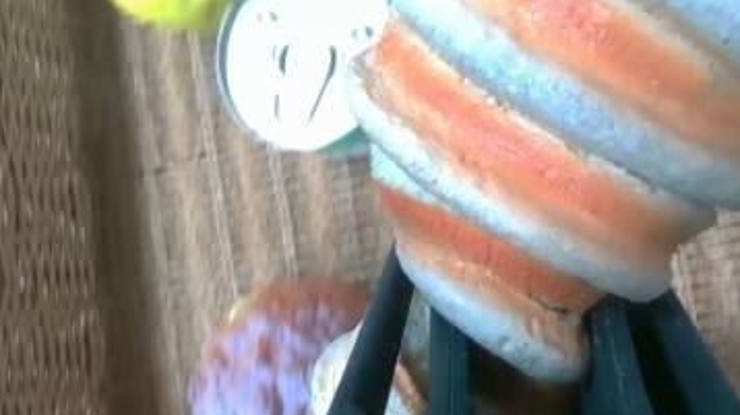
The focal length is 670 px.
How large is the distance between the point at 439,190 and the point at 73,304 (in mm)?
242

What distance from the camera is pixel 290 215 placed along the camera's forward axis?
0.898 ft

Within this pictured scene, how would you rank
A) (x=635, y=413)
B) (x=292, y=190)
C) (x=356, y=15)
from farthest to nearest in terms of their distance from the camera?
(x=292, y=190), (x=356, y=15), (x=635, y=413)

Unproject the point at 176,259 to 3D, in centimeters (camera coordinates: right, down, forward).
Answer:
(-7.9, 2.2, 29.0)

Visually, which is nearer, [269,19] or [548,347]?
[548,347]

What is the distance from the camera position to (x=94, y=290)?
0.295 m

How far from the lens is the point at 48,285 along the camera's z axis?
0.275 m

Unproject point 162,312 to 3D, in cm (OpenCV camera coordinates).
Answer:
(-8.5, 4.4, 29.0)

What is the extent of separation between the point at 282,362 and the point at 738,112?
15.9 cm

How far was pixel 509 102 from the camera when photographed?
0.074 metres

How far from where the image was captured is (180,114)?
11.71 inches

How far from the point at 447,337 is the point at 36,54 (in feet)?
0.863

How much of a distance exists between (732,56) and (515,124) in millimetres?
24

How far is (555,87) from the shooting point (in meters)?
0.071

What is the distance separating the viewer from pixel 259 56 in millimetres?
240

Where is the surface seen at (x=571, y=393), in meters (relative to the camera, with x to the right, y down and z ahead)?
(0.029, 0.026, 0.091)

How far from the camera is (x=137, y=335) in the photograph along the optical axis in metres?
0.291

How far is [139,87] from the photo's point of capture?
1.004ft

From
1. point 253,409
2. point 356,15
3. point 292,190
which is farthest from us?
point 292,190

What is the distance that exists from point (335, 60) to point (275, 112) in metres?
0.027

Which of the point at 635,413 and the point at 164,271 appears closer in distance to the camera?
the point at 635,413

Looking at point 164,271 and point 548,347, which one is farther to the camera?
point 164,271

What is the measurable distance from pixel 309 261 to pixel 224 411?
76 millimetres
